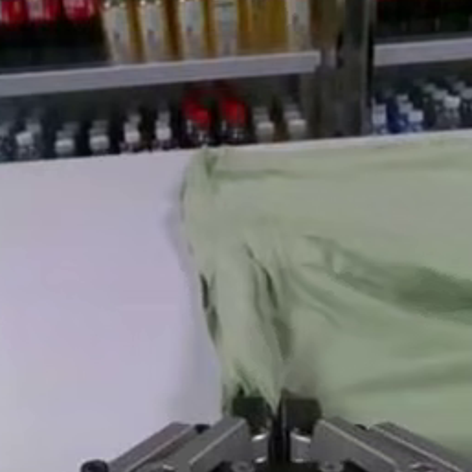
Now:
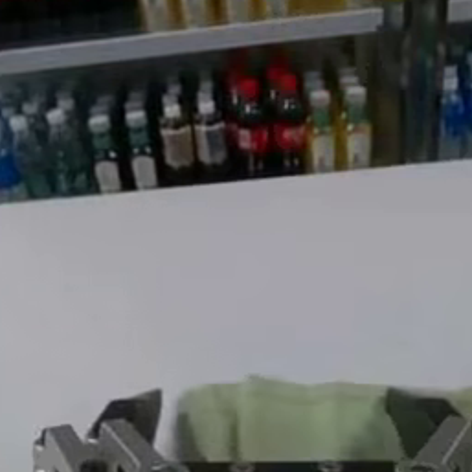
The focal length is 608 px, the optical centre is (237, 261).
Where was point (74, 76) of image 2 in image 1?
[42, 105]
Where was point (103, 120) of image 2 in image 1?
[68, 143]
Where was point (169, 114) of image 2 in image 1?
[129, 139]
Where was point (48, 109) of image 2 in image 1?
[17, 132]
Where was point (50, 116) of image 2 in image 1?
[19, 138]
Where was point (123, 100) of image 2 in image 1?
[88, 126]
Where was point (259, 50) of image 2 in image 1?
[212, 85]
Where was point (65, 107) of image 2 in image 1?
[33, 131]
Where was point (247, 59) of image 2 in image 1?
[201, 94]
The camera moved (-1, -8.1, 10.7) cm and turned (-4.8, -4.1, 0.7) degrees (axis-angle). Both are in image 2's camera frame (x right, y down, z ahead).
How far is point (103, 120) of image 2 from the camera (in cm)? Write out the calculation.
Same point in image 1: (68, 143)
Lens distortion: small
Corrected for the turn = (68, 143) rotated by (4.8, 4.1, -0.7) degrees = (109, 94)
Parallax in y = 94 − 120 = -26 px
Pixels from centre = 94 − 261 = -167 px
Depth = (focal length × move down − pixels from centre × move ahead) / parallax = (608 × (-8.1) − (-167) × 10.7) / (-26) = (-4924.8 − (-1786.9)) / (-26) = -3137.9 / (-26) = 120.7 cm
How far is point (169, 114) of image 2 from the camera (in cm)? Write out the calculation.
Same point in image 1: (129, 139)
Lens distortion: small
Corrected for the turn = (129, 139) rotated by (4.8, 4.1, -0.7) degrees = (170, 88)
Parallax in y = 88 − 114 = -26 px
Pixels from centre = 88 − 261 = -173 px
Depth = (focal length × move down − pixels from centre × move ahead) / parallax = (608 × (-8.1) − (-173) × 10.7) / (-26) = (-4924.8 − (-1851.1)) / (-26) = -3073.7 / (-26) = 118.2 cm
